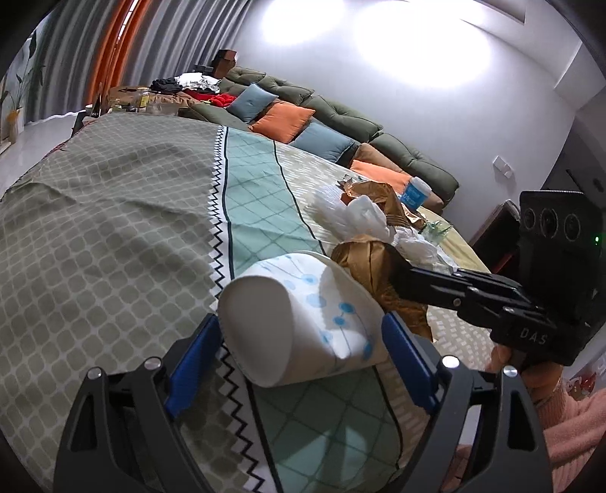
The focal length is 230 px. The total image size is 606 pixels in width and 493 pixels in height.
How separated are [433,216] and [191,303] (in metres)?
0.667

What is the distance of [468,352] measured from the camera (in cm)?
20.0

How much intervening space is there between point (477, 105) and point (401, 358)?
1.966m

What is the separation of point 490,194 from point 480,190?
0.091 m

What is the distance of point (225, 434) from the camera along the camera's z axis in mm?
73

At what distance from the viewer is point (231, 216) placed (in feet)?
0.592

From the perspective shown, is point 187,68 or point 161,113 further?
point 187,68

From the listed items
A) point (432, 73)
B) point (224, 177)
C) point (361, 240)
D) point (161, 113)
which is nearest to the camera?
point (361, 240)

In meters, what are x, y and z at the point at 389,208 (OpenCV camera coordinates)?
(0.082, -0.042, 0.210)

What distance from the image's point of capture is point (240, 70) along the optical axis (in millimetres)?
2049

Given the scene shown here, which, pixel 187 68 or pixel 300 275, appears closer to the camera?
pixel 300 275

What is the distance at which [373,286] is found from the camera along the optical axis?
12.9 cm

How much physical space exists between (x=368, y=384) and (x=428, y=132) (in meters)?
1.857

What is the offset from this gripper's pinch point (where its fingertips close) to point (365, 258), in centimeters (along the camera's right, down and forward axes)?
(3.5, -3.1, 0.0)

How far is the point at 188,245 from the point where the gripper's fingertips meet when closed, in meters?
0.084

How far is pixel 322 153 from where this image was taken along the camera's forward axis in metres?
1.472

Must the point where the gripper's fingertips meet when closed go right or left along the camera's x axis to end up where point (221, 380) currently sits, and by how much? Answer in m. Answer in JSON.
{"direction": "left", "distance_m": 0.038}

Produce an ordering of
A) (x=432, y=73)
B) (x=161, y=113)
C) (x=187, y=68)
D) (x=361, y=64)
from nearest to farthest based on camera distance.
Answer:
(x=161, y=113) → (x=432, y=73) → (x=361, y=64) → (x=187, y=68)

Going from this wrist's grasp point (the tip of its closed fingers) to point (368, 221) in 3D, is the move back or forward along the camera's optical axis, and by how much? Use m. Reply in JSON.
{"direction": "forward", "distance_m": 0.062}

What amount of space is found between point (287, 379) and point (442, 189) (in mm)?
1591

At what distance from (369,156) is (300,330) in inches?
61.87

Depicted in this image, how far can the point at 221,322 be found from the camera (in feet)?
0.335

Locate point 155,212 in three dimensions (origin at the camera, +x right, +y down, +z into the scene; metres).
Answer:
(-0.104, -0.028, 0.138)

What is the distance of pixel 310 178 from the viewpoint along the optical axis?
0.335 meters

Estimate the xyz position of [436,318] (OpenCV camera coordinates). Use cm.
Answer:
(14.4, 7.2, 21.8)

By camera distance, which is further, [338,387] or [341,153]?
[341,153]

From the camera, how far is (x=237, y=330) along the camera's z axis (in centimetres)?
9.6
